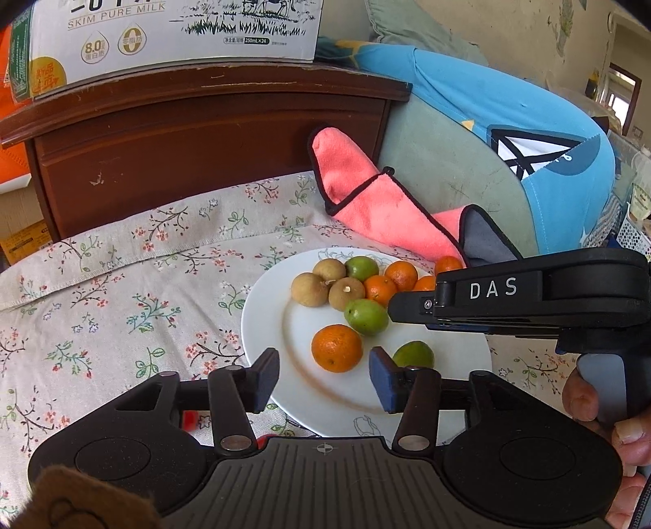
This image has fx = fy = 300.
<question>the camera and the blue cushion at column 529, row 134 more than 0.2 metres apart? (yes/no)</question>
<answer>Yes</answer>
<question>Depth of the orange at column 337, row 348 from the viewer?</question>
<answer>0.189 metres</answer>
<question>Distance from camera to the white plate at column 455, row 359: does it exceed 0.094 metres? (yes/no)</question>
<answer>Yes</answer>
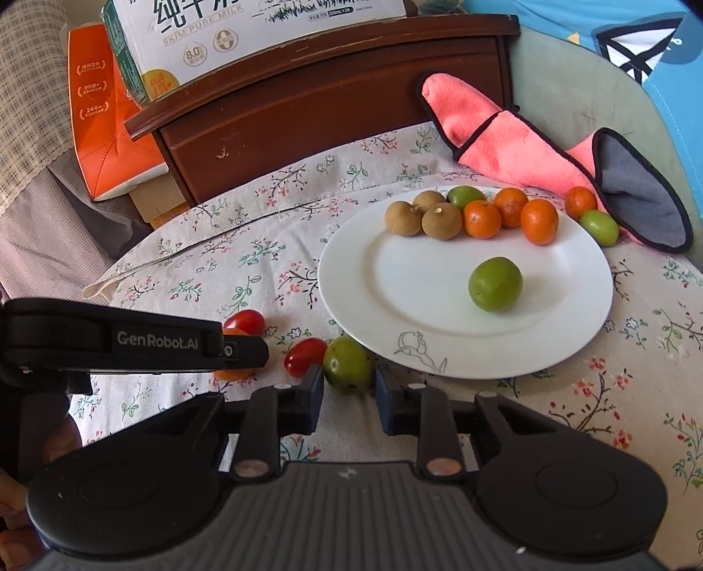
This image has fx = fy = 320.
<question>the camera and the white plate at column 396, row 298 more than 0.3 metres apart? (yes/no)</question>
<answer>No</answer>
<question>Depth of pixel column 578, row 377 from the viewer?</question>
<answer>0.137 metres</answer>
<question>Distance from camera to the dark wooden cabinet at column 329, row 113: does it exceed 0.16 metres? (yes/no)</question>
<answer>Yes</answer>
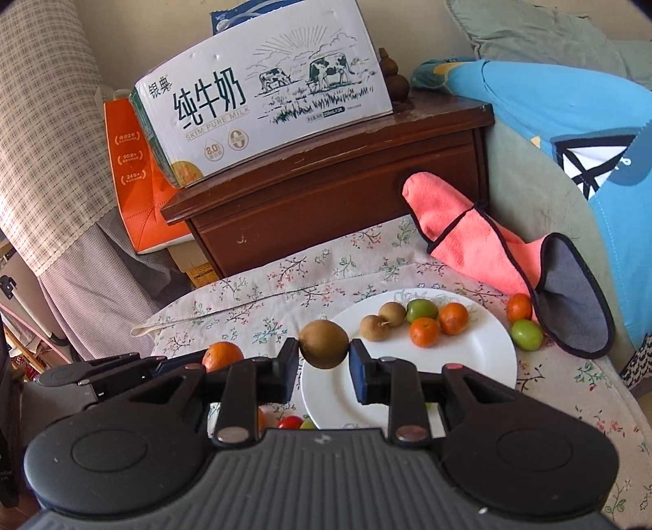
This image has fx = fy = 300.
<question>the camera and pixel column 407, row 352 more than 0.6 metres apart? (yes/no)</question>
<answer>No</answer>
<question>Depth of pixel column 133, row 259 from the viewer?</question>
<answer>0.556 metres</answer>
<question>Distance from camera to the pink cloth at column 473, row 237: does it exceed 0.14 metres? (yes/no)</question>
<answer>Yes</answer>
